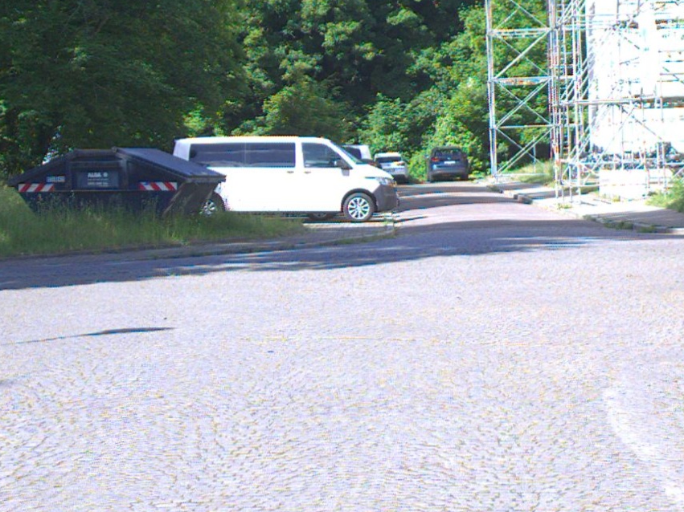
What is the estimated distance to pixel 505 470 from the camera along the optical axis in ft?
45.4

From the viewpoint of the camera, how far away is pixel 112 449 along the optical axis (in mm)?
15273

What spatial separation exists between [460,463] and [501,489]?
119 cm

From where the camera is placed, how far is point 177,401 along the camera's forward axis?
1779 centimetres

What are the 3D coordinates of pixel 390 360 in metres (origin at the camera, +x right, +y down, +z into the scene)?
(0.36, 0.76, 20.31)

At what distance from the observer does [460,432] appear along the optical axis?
50.6ft

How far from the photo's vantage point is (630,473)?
13.6 meters

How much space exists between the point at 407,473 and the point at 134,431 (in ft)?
9.91

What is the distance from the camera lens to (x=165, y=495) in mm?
13187

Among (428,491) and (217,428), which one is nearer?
(428,491)

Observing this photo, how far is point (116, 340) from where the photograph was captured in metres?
23.5

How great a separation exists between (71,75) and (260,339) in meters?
54.9

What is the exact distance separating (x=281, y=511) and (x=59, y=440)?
12.4 ft

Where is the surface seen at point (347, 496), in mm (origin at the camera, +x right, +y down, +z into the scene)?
(27, 1110, 12792)

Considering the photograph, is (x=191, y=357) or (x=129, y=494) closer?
(x=129, y=494)

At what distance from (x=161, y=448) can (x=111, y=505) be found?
7.29 ft

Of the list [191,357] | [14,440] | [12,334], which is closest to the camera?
[14,440]

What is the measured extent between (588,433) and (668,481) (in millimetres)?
2025

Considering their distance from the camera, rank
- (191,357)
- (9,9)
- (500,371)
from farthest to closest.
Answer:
(9,9), (191,357), (500,371)

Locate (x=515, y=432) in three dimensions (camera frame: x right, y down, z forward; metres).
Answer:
(0.98, 0.99, 15.51)

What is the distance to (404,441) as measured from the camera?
15.1 m

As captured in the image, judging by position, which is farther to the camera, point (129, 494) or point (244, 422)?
point (244, 422)

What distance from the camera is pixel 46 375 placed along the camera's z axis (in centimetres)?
2018
